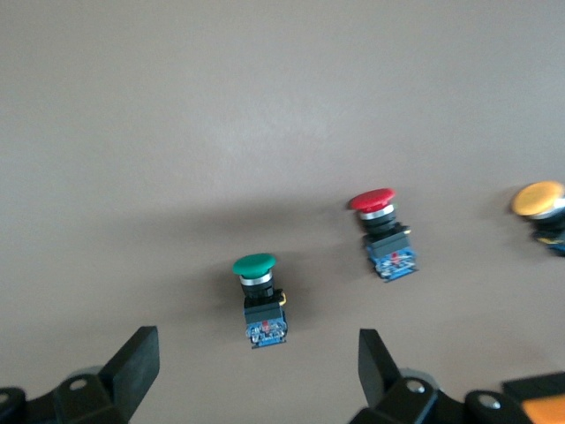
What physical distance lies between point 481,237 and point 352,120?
0.171 m

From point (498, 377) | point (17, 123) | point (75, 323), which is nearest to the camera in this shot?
point (17, 123)

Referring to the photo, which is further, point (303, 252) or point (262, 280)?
point (303, 252)

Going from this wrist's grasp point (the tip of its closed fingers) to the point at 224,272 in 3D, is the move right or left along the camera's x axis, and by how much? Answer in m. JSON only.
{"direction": "left", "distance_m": 0.046}

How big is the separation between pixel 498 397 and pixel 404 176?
0.246 m

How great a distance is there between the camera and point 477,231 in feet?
1.086

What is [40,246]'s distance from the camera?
31.2 centimetres

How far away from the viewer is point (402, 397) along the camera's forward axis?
3.95 inches

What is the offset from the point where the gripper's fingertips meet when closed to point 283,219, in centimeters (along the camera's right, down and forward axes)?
(1.0, -5.4, 15.7)

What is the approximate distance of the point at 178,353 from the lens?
13.06 inches

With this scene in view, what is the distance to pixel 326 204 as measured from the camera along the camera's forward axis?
32.0cm

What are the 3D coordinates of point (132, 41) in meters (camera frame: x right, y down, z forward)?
(-0.132, -0.149, 0.294)

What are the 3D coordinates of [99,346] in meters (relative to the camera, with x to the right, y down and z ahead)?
(-0.179, 0.129, 0.327)

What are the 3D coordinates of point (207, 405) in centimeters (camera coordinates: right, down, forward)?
(-7.8, 19.2, 34.0)

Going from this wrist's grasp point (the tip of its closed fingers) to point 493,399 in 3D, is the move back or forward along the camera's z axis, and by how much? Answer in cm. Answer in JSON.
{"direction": "back", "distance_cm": 6.8}

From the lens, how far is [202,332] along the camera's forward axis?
331 millimetres

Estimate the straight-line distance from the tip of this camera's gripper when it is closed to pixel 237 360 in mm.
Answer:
196

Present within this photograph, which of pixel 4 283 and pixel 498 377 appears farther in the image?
pixel 498 377

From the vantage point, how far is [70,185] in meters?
0.307

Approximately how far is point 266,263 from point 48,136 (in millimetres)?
224

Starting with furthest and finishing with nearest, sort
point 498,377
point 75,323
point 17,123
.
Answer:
point 498,377, point 75,323, point 17,123

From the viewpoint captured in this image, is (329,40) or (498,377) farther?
(498,377)

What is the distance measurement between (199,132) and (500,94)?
28.0cm

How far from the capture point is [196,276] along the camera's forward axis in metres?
0.323

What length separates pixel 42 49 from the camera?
29.1 centimetres

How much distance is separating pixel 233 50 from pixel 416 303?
0.294 meters

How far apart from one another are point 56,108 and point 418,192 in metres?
0.336
